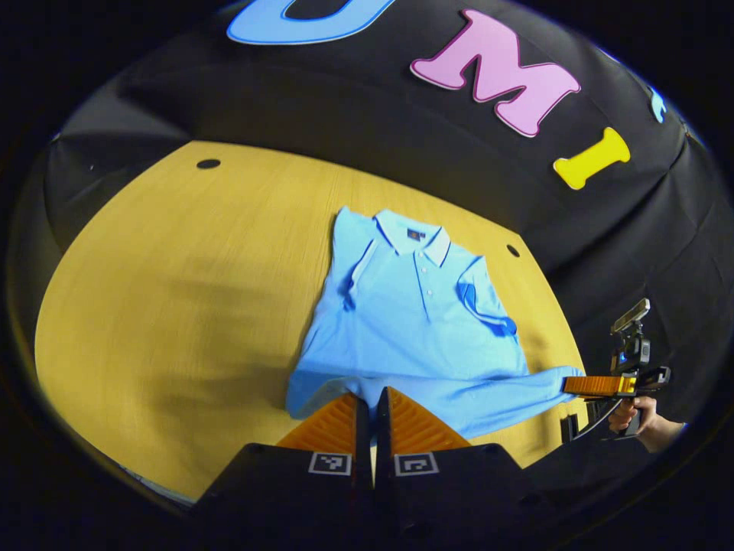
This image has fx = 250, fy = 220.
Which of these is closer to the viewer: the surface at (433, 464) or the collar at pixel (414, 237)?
surface at (433, 464)
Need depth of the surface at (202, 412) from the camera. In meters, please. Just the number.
0.16
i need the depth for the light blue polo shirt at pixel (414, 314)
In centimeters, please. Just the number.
35
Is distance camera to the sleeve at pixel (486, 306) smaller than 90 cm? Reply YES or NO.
YES
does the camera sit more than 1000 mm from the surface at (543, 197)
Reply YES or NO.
NO
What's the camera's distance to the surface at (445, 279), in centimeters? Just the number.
43
